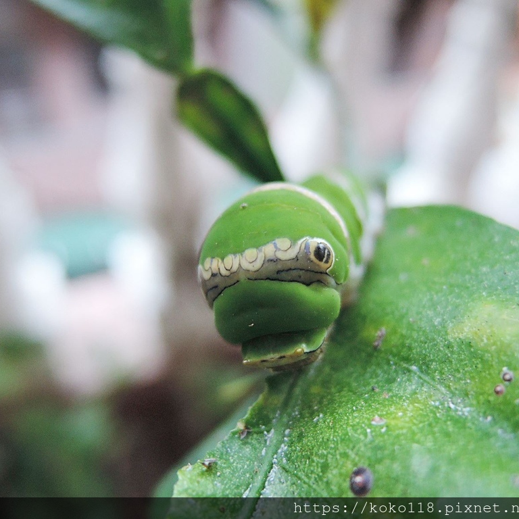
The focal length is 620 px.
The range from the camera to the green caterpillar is 5 cm.
